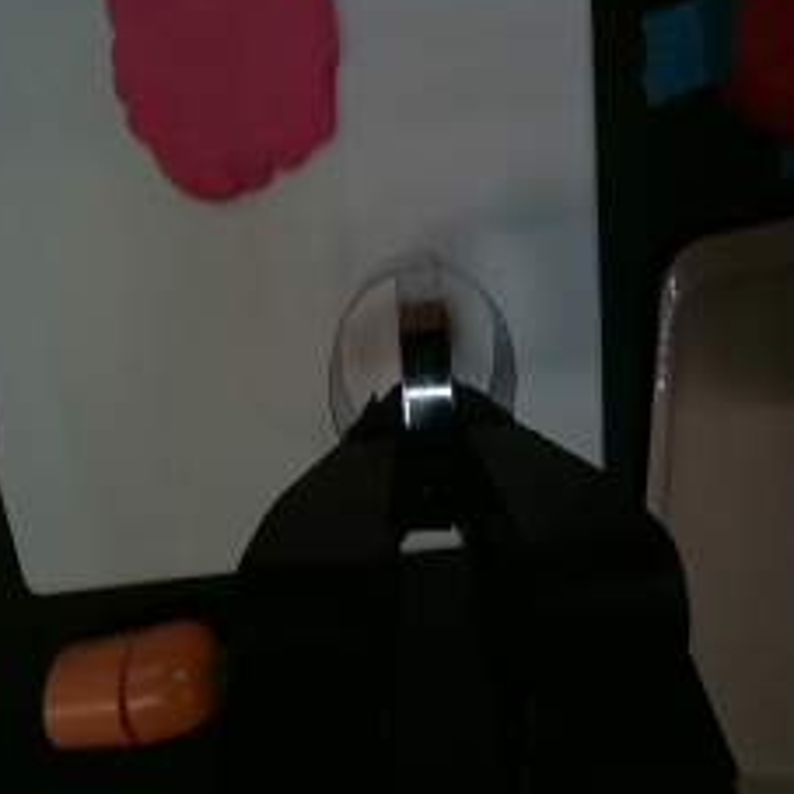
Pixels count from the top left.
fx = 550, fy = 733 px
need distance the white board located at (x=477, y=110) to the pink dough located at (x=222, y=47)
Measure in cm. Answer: ~9.7 centimeters
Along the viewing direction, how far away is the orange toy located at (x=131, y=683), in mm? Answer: Looks like 238 millimeters.
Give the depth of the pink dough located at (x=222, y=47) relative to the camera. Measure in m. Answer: About 0.203 meters.
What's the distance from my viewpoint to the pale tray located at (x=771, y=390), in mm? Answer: 226 millimeters, roughly.
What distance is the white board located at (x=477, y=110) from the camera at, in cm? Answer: Estimated at 20.5 centimeters.
